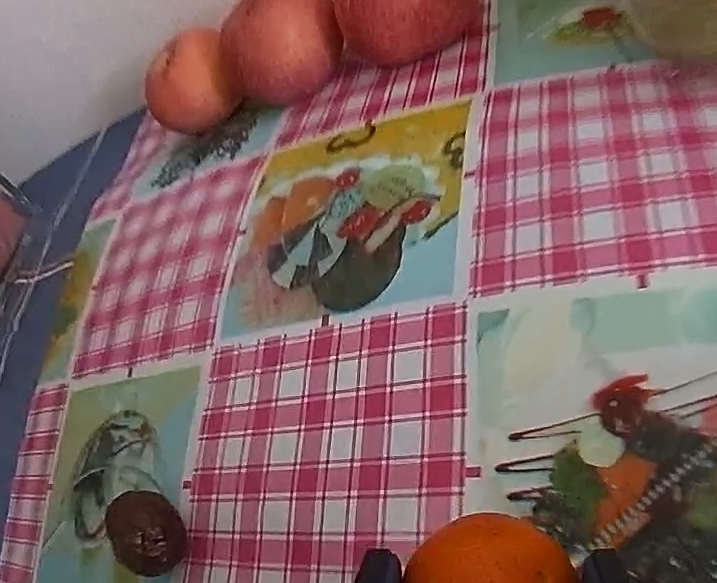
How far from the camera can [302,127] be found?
13.43 inches

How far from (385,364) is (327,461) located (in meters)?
0.041

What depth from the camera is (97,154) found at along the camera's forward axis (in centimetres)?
50.2

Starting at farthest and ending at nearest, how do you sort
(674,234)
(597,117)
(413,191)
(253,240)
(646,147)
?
1. (253,240)
2. (413,191)
3. (597,117)
4. (646,147)
5. (674,234)

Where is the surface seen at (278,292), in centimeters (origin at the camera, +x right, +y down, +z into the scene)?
(-3.5, 0.0, 27.1)

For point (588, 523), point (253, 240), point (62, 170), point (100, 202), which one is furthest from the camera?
point (62, 170)

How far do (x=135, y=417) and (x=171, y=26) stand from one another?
12.13 inches

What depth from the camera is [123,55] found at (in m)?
0.463

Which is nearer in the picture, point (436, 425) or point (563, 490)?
point (563, 490)

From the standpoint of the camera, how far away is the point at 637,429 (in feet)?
0.544

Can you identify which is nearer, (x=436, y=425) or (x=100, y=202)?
(x=436, y=425)

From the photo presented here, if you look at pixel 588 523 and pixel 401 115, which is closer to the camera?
pixel 588 523

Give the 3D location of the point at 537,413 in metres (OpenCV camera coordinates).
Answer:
(0.056, 0.038, 0.185)

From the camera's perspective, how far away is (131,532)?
0.214 metres

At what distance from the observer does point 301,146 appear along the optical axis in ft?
1.072

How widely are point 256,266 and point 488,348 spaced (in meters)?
0.128

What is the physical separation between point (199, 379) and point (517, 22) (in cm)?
24.6

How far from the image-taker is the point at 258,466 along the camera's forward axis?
0.231 meters

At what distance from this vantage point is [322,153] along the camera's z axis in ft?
1.021

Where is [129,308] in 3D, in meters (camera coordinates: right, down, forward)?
(-0.130, 0.005, 0.331)

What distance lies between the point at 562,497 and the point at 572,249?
87mm

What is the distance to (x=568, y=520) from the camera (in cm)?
16.3

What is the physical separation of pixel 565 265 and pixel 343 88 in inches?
7.87
